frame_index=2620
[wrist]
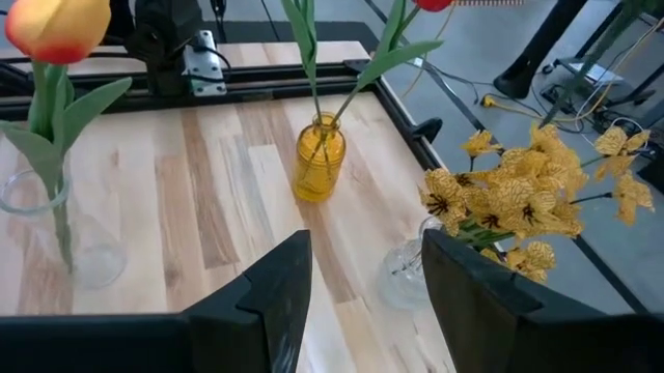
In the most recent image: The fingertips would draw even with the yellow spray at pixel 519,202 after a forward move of 2.3 inches.
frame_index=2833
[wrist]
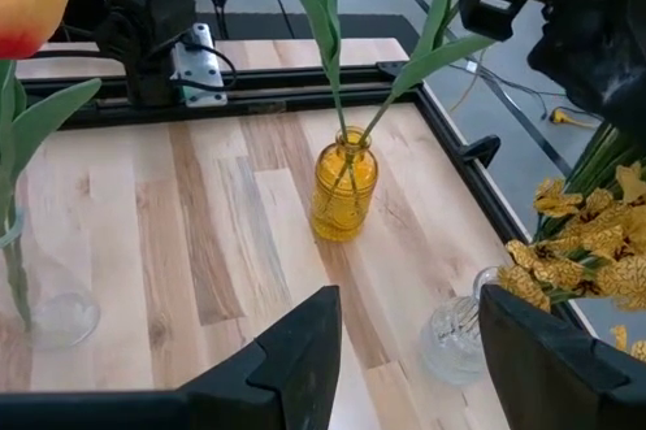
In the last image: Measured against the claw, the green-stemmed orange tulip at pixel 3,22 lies left.
